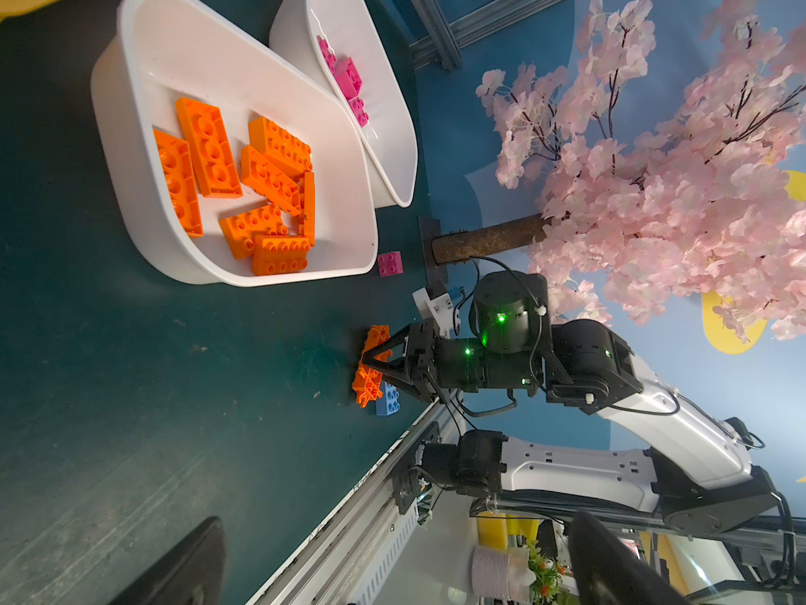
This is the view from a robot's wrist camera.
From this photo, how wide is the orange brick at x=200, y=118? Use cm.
about 3.2 cm
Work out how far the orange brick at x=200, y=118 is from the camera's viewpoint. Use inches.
about 10.0 in
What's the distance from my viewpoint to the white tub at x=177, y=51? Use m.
about 0.227 m
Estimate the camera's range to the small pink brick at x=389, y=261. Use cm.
about 51.6 cm
